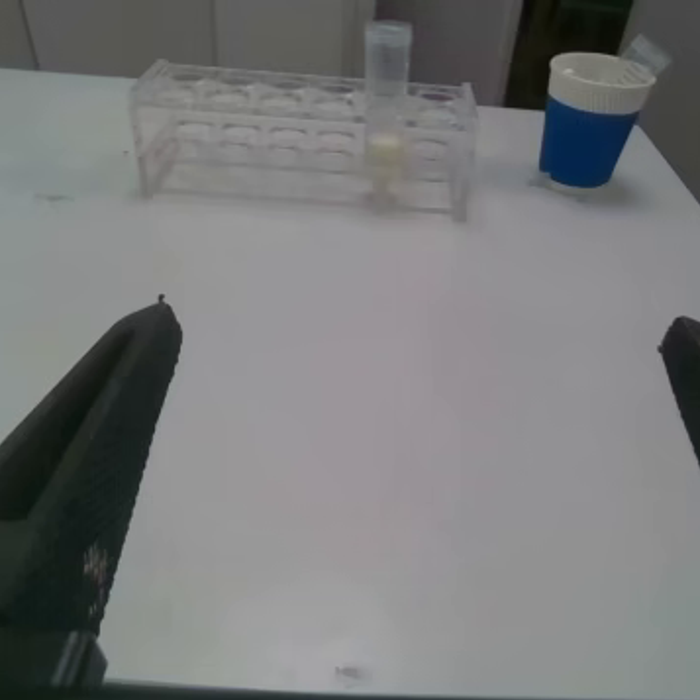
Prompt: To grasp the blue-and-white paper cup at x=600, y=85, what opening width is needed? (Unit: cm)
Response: The true width of the blue-and-white paper cup at x=600, y=85 is 6.2 centimetres.

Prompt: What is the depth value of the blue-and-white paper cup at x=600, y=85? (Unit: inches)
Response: From the lens, the blue-and-white paper cup at x=600, y=85 is about 17.7 inches away.

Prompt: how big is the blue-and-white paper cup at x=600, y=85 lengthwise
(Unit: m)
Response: The maximum extent of the blue-and-white paper cup at x=600, y=85 is roughly 0.102 metres.

